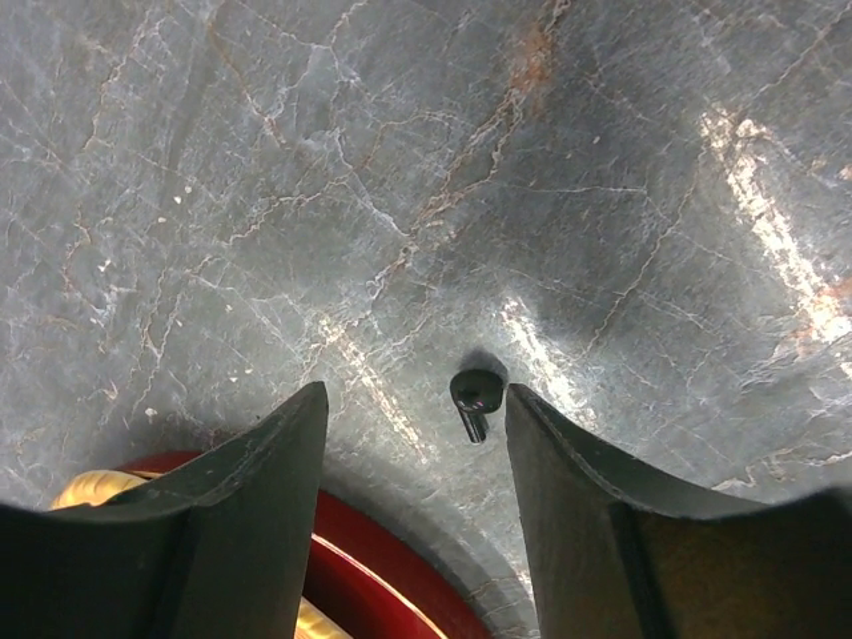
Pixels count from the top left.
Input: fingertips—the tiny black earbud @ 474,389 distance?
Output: 3cm
